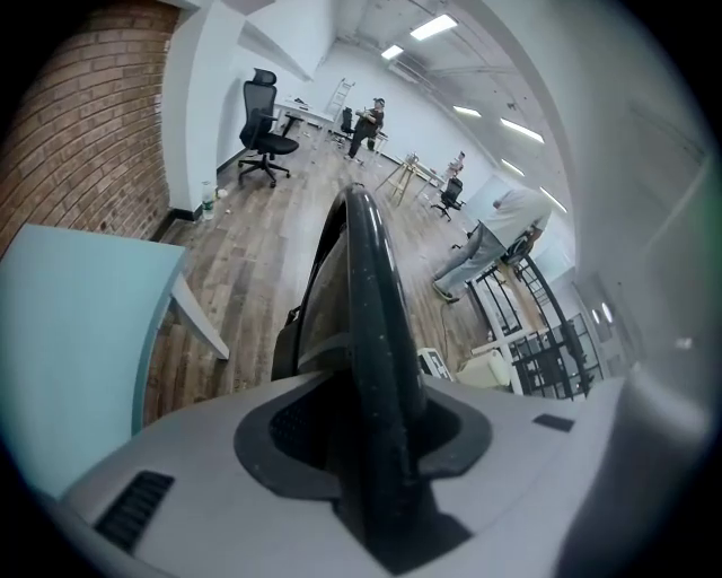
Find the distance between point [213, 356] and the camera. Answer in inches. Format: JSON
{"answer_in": 27}
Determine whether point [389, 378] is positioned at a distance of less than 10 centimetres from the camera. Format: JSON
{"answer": true}
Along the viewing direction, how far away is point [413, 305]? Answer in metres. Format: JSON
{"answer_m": 1.63}
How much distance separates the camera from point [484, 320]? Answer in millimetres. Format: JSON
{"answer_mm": 2225}
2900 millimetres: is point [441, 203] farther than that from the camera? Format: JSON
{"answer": true}
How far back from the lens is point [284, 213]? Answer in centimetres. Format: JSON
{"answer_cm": 150}
